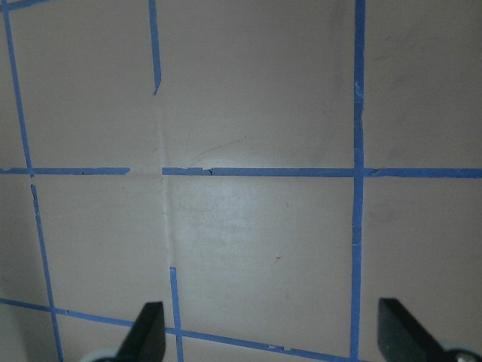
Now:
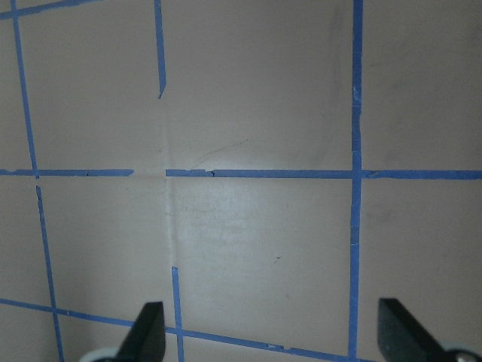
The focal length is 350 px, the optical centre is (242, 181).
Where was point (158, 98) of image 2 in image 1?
[153, 94]
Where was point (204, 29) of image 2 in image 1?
[200, 22]
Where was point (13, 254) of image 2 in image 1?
[10, 254]
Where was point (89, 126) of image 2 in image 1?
[83, 123]
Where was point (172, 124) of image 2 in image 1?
[168, 121]
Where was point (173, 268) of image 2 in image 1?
[171, 268]
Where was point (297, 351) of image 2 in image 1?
[297, 351]
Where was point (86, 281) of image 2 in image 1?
[83, 281]
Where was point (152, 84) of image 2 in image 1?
[147, 80]
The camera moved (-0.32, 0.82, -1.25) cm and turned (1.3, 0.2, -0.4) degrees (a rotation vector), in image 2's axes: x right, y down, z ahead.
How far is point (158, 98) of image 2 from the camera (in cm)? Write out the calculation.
Match in image 1: (153, 94)
Lens distortion: small
With the camera's turn undone = (153, 94) rotated by (-1.3, -0.2, 0.4) degrees = (153, 102)
Shift in x = 153 - 158 = -5 px, too small to triangulate
Depth: about 46.7 cm
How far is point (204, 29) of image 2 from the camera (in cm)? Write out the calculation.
Match in image 1: (200, 22)
Lens distortion: small
With the camera's turn undone = (200, 22) rotated by (-1.3, -0.2, 0.4) degrees = (200, 31)
Shift in x = 200 - 204 = -4 px, too small to triangulate
Depth: about 43.1 cm
